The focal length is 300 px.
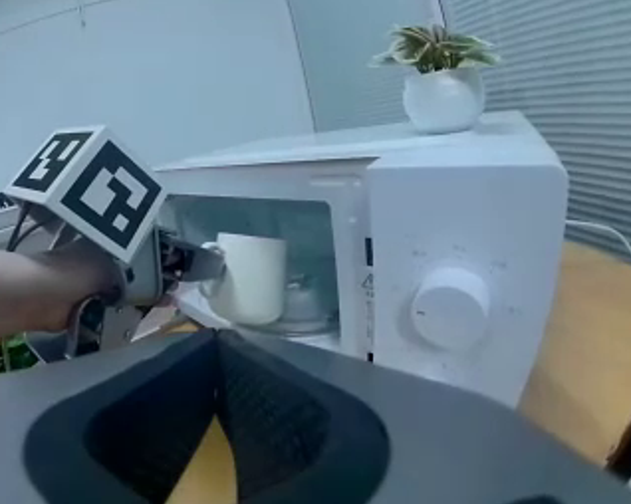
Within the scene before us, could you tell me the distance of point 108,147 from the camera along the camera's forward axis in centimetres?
14.3

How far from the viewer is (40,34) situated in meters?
1.045

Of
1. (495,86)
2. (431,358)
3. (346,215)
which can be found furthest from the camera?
(495,86)

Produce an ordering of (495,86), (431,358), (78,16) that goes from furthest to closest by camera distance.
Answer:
1. (78,16)
2. (495,86)
3. (431,358)

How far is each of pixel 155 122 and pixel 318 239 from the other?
162.2cm

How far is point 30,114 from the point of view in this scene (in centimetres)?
119.5

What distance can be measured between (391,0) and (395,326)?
4.009 ft

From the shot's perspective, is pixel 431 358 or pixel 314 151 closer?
pixel 431 358

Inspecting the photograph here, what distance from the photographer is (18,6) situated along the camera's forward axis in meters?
0.888

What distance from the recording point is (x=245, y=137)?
184.9cm

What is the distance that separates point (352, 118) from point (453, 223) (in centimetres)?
148.7

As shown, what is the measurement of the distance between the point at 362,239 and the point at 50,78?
2.197 meters

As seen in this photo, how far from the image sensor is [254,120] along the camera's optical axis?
1.841 metres

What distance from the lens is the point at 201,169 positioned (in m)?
0.283

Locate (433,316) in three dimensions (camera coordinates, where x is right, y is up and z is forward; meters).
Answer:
(0.060, -0.033, 0.159)

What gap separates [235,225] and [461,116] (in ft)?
1.427

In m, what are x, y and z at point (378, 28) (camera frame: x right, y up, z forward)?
(0.312, 0.881, 1.045)

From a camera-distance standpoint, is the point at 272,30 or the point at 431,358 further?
the point at 272,30

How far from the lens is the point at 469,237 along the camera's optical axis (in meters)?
0.146

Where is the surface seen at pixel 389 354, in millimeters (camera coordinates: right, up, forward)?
(50, -68, 208)

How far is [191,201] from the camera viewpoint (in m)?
0.433

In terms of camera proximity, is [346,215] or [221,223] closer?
[346,215]

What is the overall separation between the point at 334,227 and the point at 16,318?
0.747 feet
